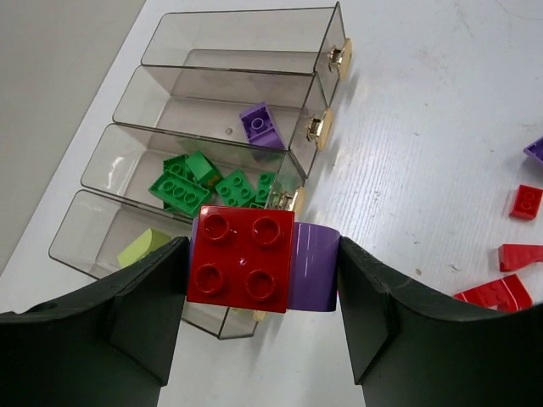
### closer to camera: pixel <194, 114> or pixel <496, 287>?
pixel <496, 287>

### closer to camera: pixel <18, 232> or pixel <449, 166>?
pixel <449, 166>

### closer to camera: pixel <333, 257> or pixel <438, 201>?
pixel <333, 257>

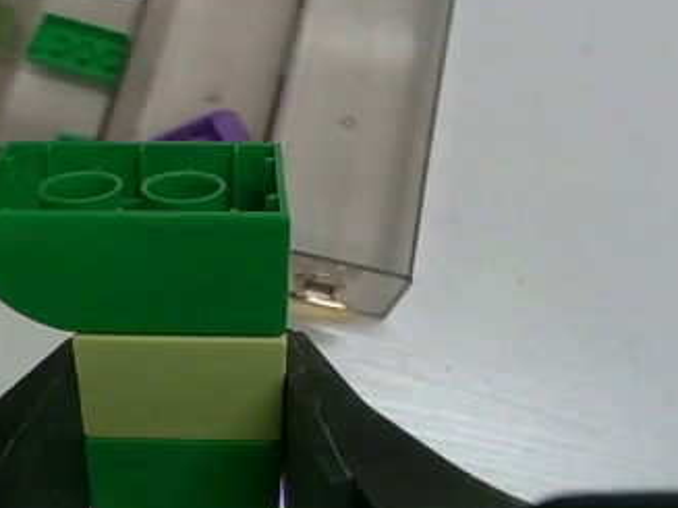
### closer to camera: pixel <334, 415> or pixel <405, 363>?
pixel <334, 415>

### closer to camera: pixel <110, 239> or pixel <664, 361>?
pixel <110, 239>

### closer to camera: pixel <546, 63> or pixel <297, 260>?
pixel <297, 260>

